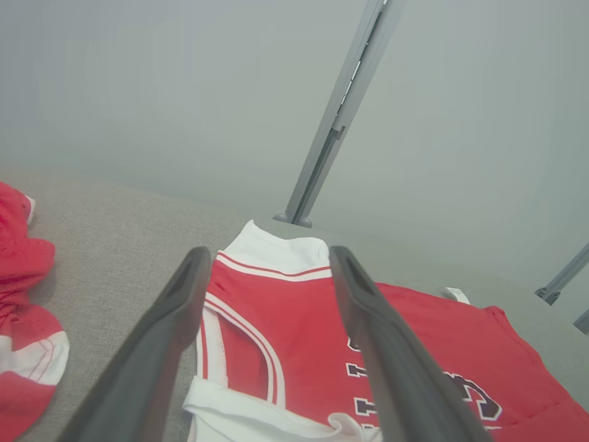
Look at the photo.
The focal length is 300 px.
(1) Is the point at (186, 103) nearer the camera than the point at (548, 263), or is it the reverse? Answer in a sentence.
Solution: The nearer to the camera, of the point at (186, 103) and the point at (548, 263), is the point at (186, 103).
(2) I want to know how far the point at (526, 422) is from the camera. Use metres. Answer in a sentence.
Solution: The depth of the point at (526, 422) is 0.280 m.
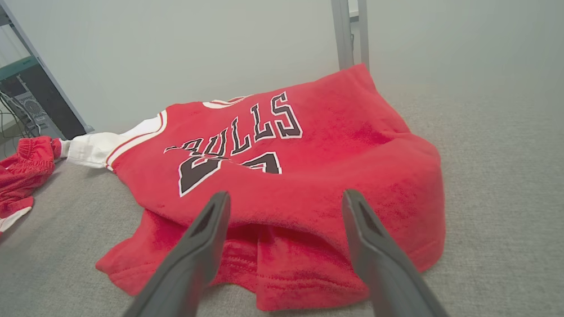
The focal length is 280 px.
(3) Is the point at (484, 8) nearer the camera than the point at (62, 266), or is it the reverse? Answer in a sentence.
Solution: The nearer to the camera, of the point at (484, 8) and the point at (62, 266), is the point at (62, 266).
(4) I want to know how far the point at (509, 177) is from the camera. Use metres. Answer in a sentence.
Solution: The depth of the point at (509, 177) is 0.187 m.
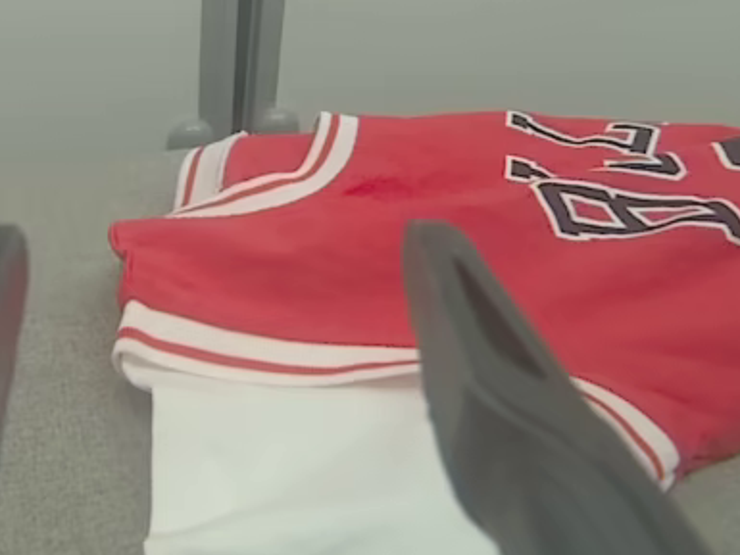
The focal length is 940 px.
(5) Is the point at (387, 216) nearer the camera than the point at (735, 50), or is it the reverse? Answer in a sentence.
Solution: The nearer to the camera, of the point at (387, 216) and the point at (735, 50), is the point at (387, 216).
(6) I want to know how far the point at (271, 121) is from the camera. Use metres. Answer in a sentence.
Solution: The depth of the point at (271, 121) is 0.782 m.
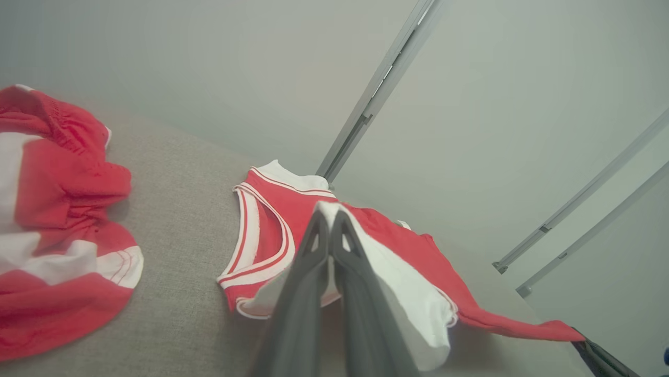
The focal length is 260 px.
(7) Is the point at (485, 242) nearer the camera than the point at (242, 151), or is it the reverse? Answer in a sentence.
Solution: The nearer to the camera, of the point at (485, 242) and the point at (242, 151), is the point at (242, 151).
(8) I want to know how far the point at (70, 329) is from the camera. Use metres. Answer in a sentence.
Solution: The depth of the point at (70, 329) is 0.146 m.
